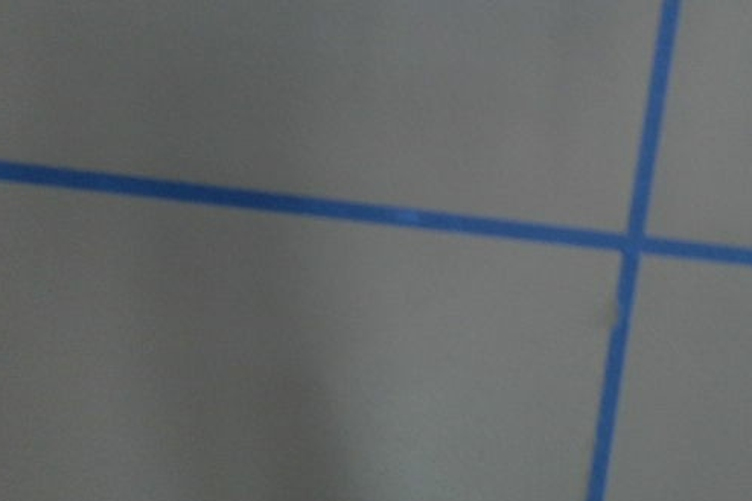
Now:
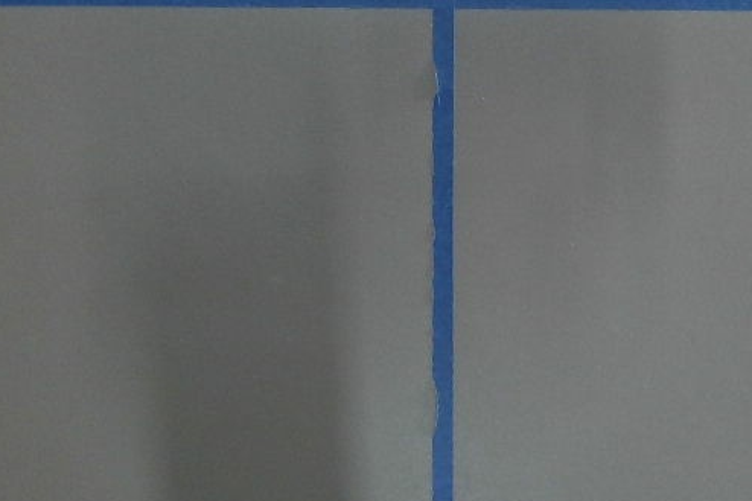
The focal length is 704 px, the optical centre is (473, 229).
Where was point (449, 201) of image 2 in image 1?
[614, 418]
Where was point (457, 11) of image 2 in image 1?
[643, 255]
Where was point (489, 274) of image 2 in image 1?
[638, 483]
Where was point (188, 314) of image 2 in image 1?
[376, 495]
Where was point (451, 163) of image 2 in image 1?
[619, 385]
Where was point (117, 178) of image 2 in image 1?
[329, 372]
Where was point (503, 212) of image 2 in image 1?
[657, 431]
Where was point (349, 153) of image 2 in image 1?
[534, 368]
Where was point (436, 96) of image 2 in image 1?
[614, 327]
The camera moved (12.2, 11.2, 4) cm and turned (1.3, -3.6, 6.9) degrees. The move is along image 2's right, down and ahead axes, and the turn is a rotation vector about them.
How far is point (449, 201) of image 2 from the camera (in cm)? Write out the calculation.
Same point in image 1: (614, 418)
Lens distortion: small
Without the rotation = (614, 418) rotated by (-1.3, 3.6, -6.9) degrees = (685, 417)
Shift in x = 685 − 449 = 236 px
Pixels from centre = 685 − 473 = 212 px
Depth = (focal length × move right − pixels from centre × move ahead) / shift = (704 × 12.2 − 212 × 4) / 236 = (8588.8 − 848) / 236 = 7740.8 / 236 = 32.8 cm
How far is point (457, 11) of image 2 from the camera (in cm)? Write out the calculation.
Same point in image 1: (643, 255)
Lens distortion: small
Without the rotation = (643, 255) rotated by (-1.3, 3.6, -6.9) degrees = (694, 248)
Shift in x = 694 − 457 = 237 px
Pixels from centre = 694 − 473 = 221 px
Depth = (focal length × move right − pixels from centre × move ahead) / shift = (704 × 12.2 − 221 × 4) / 237 = (8588.8 − 884) / 237 = 7704.8 / 237 = 32.5 cm
